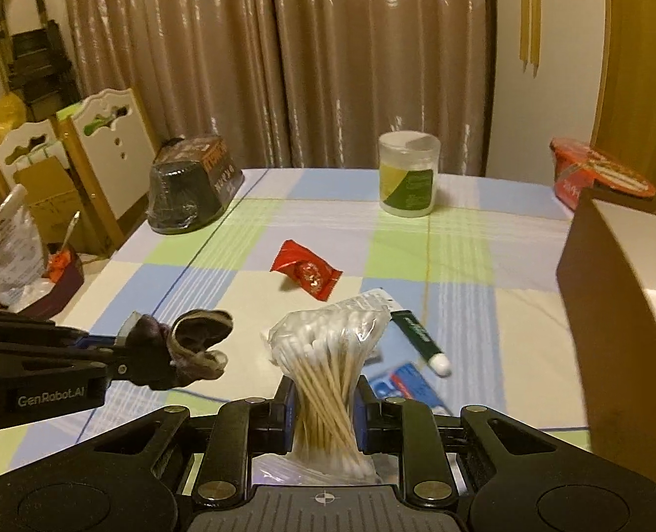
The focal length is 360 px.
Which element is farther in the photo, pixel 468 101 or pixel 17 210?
pixel 468 101

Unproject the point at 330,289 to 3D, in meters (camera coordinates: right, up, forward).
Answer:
(0.003, -0.024, 0.385)

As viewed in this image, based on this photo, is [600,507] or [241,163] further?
[241,163]

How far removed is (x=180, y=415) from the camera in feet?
0.27

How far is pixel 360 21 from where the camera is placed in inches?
45.90

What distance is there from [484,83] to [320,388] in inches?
55.05

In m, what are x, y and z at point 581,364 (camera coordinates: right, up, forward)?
(0.232, -0.085, 0.269)

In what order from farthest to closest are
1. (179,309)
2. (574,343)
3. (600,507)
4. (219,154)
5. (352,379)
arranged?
1. (219,154)
2. (179,309)
3. (574,343)
4. (352,379)
5. (600,507)

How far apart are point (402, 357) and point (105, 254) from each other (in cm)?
105.3

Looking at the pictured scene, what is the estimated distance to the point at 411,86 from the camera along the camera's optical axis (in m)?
1.27

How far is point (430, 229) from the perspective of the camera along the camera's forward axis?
464 millimetres

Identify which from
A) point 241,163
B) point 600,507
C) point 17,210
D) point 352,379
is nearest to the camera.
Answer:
point 600,507

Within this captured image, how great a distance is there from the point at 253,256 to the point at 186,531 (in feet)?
1.34

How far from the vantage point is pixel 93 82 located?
1.41 meters

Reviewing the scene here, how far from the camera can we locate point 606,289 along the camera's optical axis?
9.42 inches

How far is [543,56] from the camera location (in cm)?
68.6

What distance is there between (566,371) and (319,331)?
0.27 m

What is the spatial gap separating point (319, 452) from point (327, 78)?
57.02 inches

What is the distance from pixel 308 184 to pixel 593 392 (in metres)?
0.49

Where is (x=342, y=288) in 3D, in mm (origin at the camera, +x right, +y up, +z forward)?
(15, -23, 386)

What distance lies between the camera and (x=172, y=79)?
1.34 meters

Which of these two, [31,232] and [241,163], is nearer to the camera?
[31,232]

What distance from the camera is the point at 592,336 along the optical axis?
0.26 metres
